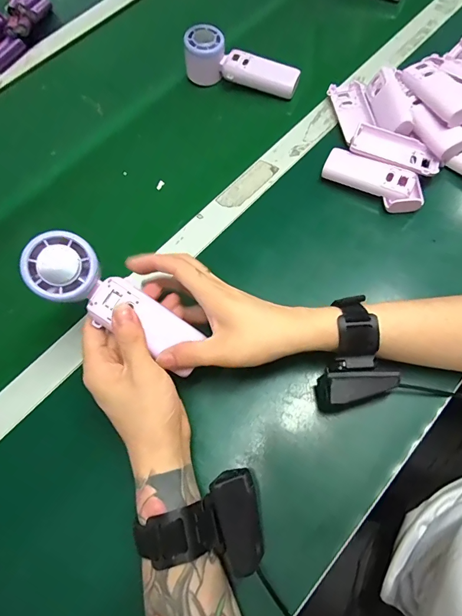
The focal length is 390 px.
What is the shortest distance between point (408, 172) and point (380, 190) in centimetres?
3.7

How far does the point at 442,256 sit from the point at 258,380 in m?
0.259

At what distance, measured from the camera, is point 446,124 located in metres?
0.429

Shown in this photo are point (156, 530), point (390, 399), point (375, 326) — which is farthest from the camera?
point (390, 399)

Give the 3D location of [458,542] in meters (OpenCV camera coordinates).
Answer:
(0.191, 0.197, 0.324)

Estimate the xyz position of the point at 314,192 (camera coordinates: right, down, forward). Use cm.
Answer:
(10.5, -14.6, 47.9)

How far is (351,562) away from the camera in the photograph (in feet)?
1.600

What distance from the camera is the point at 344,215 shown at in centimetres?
45.9

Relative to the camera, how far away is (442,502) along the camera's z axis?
16.94 inches

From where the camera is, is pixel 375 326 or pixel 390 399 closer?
pixel 375 326

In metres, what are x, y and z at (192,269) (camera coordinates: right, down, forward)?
(-0.034, -0.034, 0.342)

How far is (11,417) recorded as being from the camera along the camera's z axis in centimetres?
41.2

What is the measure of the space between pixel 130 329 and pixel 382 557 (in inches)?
16.73

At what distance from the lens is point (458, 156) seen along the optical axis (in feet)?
1.487

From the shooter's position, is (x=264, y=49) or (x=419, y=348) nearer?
(x=419, y=348)

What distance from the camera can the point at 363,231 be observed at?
0.452m

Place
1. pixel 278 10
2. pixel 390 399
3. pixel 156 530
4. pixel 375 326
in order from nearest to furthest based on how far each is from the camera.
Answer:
pixel 156 530 < pixel 375 326 < pixel 390 399 < pixel 278 10

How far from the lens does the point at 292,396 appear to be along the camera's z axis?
0.385m

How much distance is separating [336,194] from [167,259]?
0.804ft

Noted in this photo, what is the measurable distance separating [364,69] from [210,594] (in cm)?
63.5

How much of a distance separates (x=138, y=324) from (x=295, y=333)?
134 mm

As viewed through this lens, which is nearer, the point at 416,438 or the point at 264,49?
the point at 416,438

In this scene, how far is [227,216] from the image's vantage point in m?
0.472
